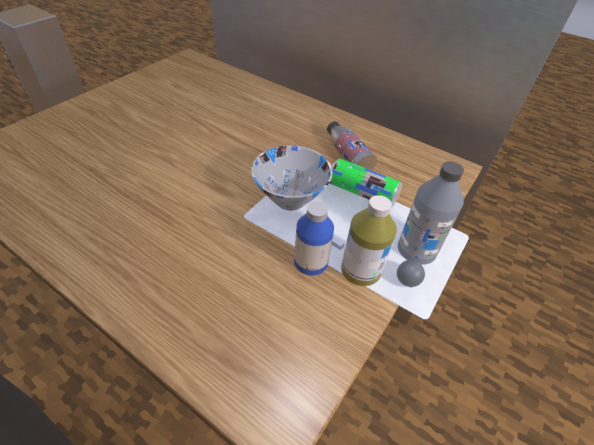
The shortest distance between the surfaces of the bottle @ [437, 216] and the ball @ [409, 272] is 0.8 inches.
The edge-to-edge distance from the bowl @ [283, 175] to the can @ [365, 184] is 1.1 inches.
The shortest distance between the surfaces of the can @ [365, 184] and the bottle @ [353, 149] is 0.3 inches.
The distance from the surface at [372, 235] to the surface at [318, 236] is 3.0 inches.
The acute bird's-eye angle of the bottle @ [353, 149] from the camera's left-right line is 66°.
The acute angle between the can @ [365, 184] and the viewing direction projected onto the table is 63°.
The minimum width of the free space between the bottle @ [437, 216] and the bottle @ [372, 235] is 1.8 inches.
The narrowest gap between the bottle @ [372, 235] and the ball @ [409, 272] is 0.8 inches.
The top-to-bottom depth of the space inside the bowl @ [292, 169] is 2.7 inches.
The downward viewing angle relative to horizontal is 47°.
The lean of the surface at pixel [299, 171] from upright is 32°.
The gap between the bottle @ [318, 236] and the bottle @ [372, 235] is 0.9 inches.
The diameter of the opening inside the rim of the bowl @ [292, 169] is 5.4 inches.
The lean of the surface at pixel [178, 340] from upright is 90°.
